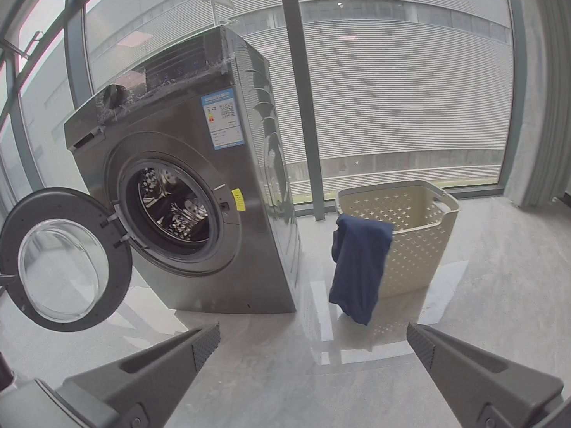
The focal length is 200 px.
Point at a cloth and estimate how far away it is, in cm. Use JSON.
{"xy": [360, 248], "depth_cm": 49.5}
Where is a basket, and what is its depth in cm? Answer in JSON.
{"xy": [422, 213], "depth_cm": 73.3}
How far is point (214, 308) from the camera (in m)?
0.697
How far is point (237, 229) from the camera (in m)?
0.488
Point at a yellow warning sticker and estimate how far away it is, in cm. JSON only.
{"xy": [236, 192], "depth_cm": 42.7}
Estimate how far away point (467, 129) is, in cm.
103.0
